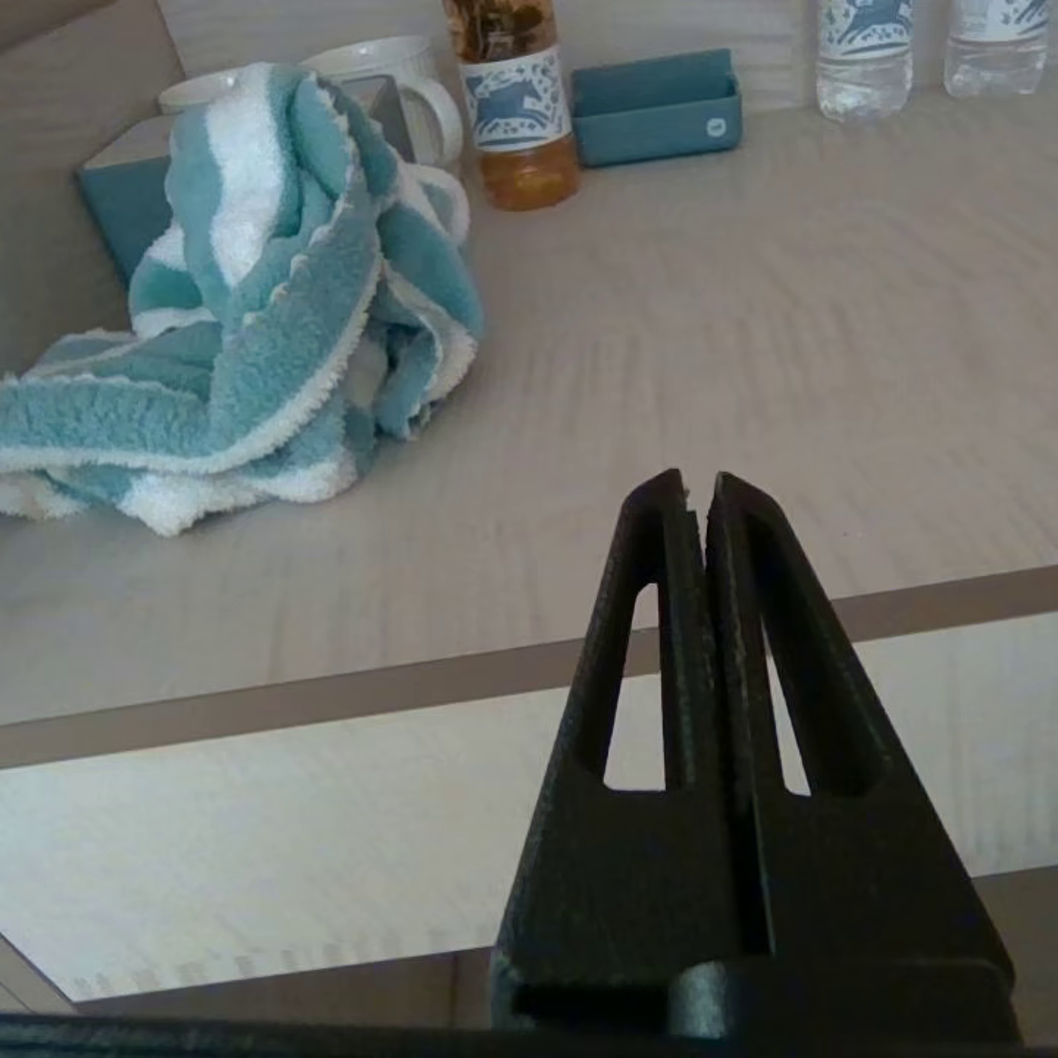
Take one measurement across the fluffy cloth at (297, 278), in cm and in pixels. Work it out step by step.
Actual span ≈ 17.4 cm
Opposite edges: (128, 513), (391, 150)
Span in the image = √((391 - 128)² + (513 - 150)²) = 448 px
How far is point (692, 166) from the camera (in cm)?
64.0
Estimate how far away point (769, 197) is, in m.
0.58
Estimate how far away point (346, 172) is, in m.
0.35
